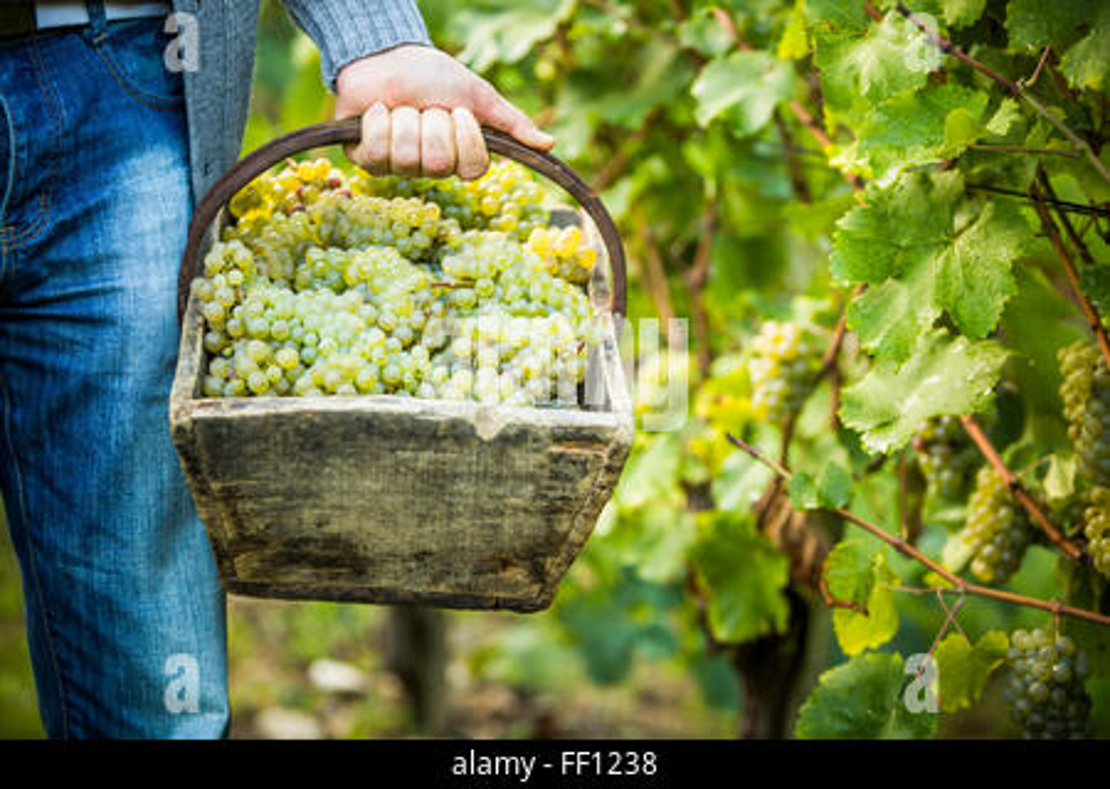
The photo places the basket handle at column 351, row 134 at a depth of 96.5 centimeters.
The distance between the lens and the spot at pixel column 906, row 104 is 100.1 centimeters.
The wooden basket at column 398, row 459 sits 93.4 centimeters from the camera.
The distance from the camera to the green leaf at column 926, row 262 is 103.9 centimeters.
